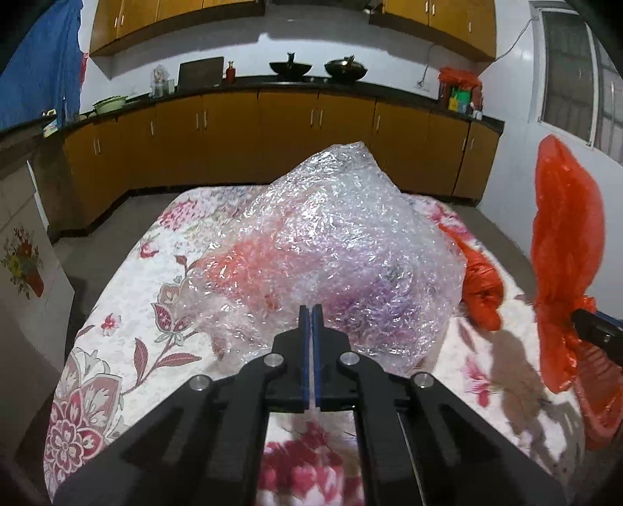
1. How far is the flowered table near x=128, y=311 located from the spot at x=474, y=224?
199 cm.
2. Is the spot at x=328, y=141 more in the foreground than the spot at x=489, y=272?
Nope.
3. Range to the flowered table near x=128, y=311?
19 cm.
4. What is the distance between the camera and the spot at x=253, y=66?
148 cm.
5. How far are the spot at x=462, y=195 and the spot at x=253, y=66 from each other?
207 cm.
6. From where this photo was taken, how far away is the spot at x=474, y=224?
152 cm.
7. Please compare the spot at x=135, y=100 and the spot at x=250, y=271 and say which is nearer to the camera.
The spot at x=250, y=271.
